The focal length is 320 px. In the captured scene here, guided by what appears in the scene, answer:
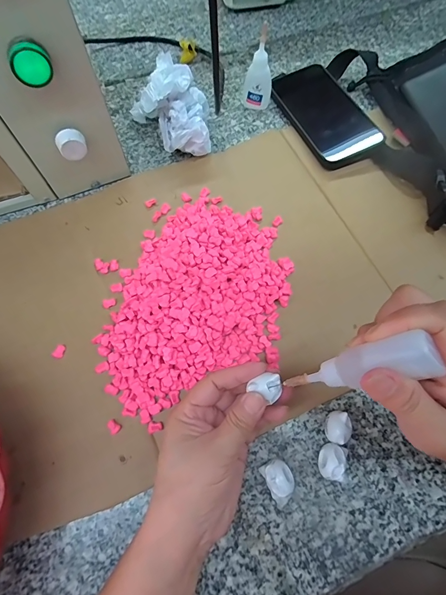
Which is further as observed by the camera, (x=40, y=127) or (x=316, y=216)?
(x=316, y=216)

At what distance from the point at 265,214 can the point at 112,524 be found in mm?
315

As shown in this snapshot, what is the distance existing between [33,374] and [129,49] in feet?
1.54

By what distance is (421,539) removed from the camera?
9.65 inches

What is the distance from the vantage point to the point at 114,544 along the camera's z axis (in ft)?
0.80

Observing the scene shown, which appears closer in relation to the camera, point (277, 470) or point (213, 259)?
point (277, 470)

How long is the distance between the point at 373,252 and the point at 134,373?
0.27 m

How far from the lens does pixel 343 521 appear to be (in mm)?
249

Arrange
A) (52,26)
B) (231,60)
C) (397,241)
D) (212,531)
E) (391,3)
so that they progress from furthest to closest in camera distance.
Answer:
(391,3) → (231,60) → (397,241) → (52,26) → (212,531)

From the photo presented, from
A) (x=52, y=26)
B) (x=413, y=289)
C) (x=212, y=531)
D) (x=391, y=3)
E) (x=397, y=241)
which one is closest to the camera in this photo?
(x=413, y=289)

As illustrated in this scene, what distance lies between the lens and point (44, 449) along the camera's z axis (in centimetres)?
26.3

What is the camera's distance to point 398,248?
0.34 metres

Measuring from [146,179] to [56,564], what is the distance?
1.186ft

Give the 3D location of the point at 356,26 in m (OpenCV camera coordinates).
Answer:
(0.207, -0.417, 0.492)

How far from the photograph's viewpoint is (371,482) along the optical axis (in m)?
0.26

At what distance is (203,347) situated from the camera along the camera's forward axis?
0.28 meters

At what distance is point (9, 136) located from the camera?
11.18 inches

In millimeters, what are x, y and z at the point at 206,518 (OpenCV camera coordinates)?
(-11, 140, 202)

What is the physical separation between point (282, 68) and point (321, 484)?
1.687 feet

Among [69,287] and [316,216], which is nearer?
[69,287]

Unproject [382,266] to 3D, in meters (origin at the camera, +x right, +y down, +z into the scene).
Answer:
(0.166, -0.033, 0.332)

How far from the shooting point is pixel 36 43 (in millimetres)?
234

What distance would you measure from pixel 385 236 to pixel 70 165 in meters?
0.34
